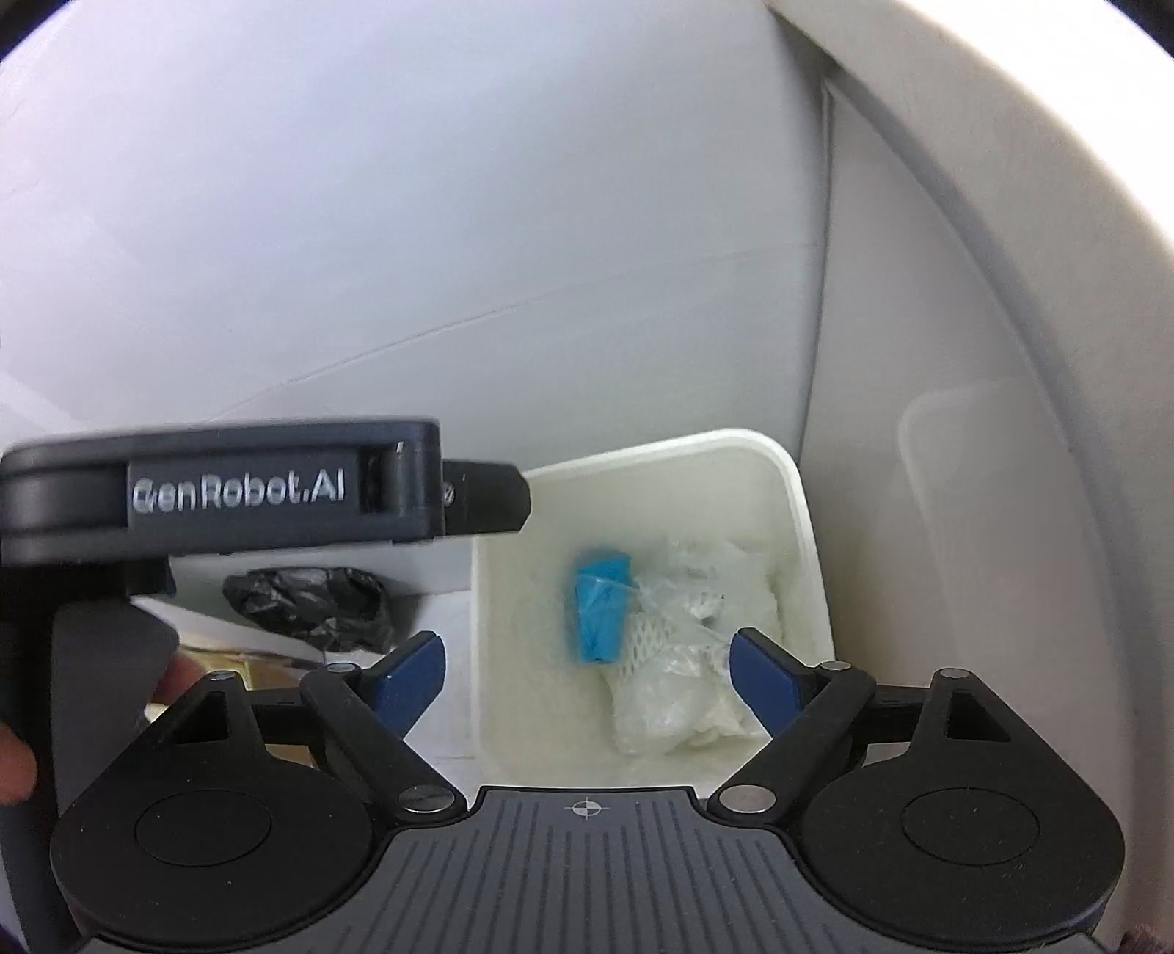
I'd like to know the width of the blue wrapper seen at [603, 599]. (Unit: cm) 5.0 cm
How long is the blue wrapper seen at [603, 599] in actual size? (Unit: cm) 10.2 cm
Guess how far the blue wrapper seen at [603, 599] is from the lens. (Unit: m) 0.497 m
